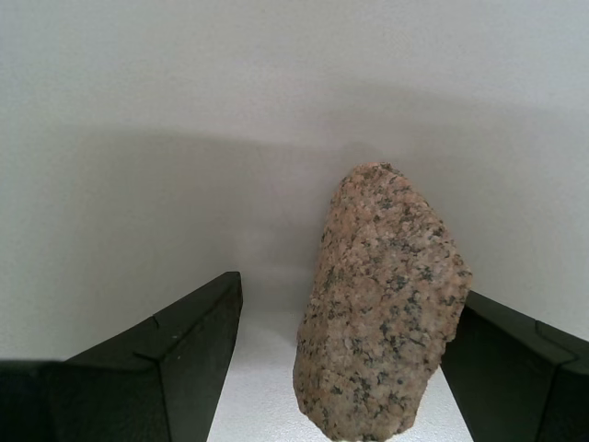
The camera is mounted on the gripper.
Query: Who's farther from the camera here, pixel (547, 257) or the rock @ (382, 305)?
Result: pixel (547, 257)
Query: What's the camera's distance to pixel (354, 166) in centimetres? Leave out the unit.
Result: 11.5
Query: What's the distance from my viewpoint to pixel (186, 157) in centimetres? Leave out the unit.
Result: 11.2
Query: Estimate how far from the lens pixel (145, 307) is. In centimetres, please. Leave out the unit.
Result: 11.0
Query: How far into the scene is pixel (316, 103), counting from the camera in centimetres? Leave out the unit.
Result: 11.4
